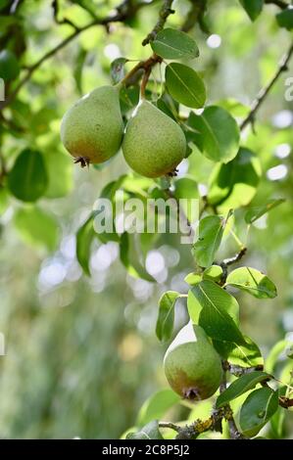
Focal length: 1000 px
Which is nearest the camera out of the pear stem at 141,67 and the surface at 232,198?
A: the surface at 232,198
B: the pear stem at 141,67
B
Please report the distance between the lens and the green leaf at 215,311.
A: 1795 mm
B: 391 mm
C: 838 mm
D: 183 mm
C
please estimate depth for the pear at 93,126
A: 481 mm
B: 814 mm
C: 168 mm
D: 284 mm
B
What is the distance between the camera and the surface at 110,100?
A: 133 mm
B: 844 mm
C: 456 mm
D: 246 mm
B
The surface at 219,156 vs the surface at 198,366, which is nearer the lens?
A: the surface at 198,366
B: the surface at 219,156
A
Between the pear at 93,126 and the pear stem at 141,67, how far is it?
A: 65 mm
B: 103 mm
B
